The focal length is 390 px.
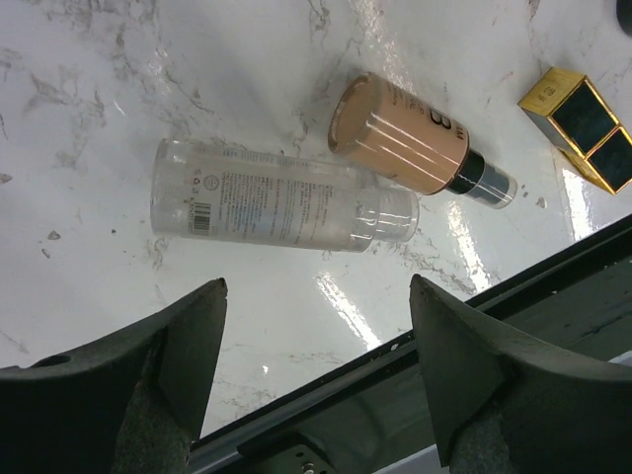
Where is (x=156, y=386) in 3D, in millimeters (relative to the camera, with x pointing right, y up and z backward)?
(-38, -34, -87)

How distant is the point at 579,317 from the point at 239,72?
0.299 m

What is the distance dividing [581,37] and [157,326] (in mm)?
220

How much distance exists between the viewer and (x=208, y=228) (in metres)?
0.155

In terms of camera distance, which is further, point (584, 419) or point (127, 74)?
point (127, 74)

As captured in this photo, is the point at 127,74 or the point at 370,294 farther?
the point at 370,294

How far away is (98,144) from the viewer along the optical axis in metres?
0.169

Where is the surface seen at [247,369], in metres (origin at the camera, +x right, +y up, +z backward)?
(-0.051, -0.090, -0.264)

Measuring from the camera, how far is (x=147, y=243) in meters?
0.199

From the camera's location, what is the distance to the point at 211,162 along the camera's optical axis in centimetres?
15.1

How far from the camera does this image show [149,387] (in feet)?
0.275

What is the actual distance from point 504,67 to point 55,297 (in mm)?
258

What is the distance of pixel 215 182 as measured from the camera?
0.490ft

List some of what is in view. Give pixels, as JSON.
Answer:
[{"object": "clear bottle", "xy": [282, 207]}]

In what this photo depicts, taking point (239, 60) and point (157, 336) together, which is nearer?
point (157, 336)

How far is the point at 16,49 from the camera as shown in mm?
145

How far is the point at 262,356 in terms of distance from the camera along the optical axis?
0.853 feet

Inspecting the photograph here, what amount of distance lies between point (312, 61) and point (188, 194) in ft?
0.256
